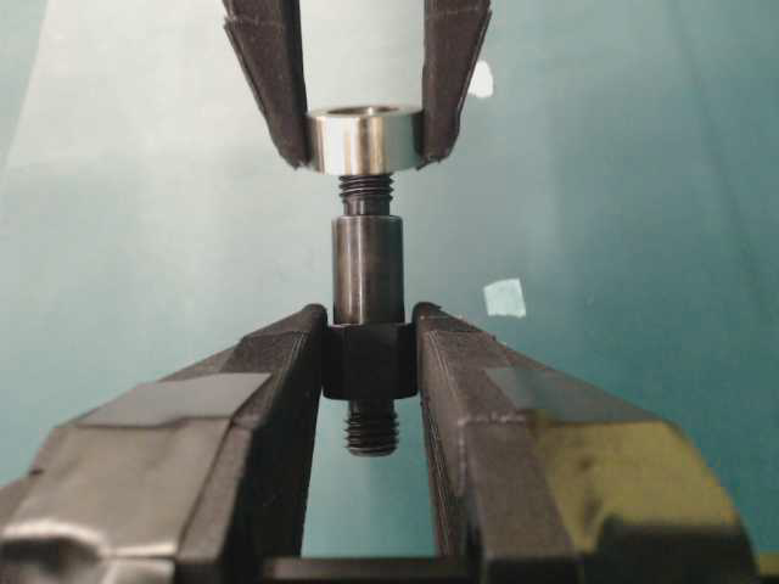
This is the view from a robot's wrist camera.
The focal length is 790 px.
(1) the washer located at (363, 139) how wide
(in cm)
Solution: 1.3 centimeters.
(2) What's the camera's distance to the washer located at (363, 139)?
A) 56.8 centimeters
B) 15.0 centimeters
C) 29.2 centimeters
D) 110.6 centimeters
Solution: B
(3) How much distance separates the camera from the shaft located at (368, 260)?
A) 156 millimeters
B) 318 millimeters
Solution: A
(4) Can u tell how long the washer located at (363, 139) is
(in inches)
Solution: 0.8 inches.
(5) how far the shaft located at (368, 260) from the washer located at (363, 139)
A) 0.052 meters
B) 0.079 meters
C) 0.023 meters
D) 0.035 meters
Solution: C
